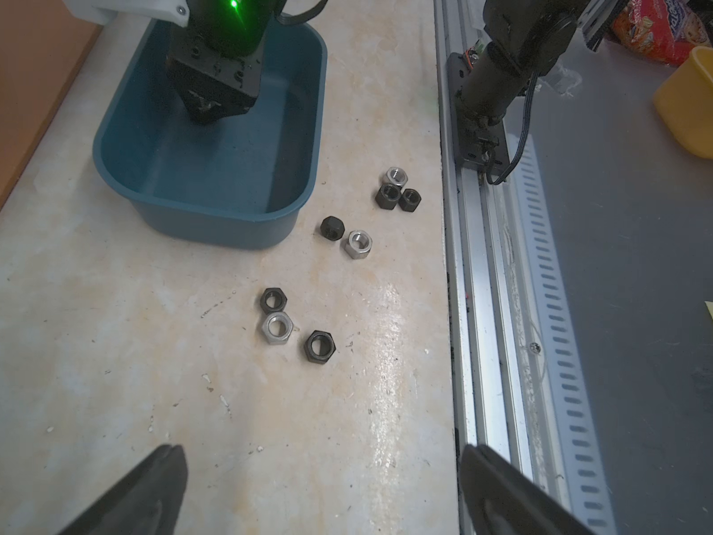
hmm, the small black nut seen at (272, 294)... left of my hand or right? Use a full sentence.
The side of the gripper that the small black nut seen at (272, 294) is on is the left.
What's the spacing between the jaw tips and the silver nut seen at (278, 326) (inches)? Use a full sentence.
Measured at the fingertips, my distance to the silver nut seen at (278, 326) is 6.4 inches.
How far past the fingertips, in the pointing direction, is the small black nut seen at (272, 294) (inches)? Use a full sentence.
The small black nut seen at (272, 294) lies ahead of the gripper tips, along the gripper axis, by 6.5 inches.
